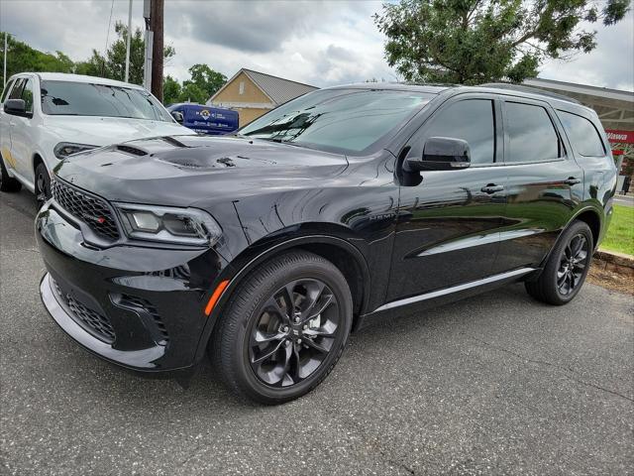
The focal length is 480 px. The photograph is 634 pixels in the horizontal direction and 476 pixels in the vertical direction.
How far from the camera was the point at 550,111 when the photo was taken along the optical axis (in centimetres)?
390

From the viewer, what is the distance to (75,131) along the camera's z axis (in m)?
4.85

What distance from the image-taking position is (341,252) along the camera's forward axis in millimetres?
2430

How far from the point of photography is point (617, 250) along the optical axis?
6227 millimetres

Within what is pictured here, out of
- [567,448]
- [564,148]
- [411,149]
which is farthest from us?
[564,148]

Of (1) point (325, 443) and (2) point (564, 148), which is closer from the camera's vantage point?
(1) point (325, 443)

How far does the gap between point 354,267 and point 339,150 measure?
702mm

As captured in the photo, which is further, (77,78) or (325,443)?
(77,78)

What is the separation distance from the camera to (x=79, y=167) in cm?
241

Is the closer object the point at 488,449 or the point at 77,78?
the point at 488,449

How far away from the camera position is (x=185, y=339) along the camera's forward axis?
1992mm

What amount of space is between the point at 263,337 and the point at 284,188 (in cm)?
70

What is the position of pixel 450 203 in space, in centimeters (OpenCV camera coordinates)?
(80, -21, 286)

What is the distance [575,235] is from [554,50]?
8.99 m

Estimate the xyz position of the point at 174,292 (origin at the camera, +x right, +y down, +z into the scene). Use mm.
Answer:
(-572, 217, 1921)

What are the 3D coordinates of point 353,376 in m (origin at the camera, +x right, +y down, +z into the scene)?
(0.21, 0.79, 2.72)

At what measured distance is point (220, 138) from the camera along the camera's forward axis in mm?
2973

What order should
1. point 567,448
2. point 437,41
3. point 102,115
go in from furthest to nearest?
point 437,41 > point 102,115 > point 567,448

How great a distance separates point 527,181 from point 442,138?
125 centimetres

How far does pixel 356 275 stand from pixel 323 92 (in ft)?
5.65

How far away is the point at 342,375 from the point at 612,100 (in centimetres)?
2626

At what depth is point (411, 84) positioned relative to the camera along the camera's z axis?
3396 mm

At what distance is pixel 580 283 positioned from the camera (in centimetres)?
445
